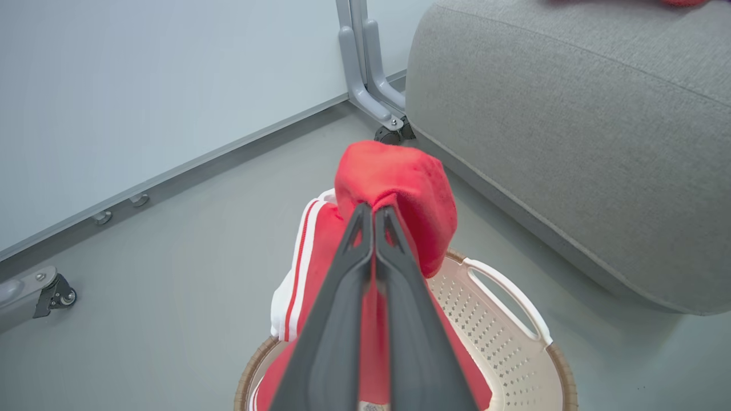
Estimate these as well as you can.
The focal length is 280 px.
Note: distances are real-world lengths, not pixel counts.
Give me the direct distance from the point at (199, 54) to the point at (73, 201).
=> Approx. 0.387 meters.
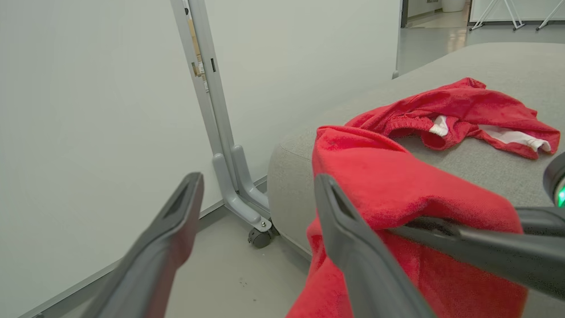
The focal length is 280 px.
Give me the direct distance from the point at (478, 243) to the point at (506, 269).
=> Approx. 0.014 meters.
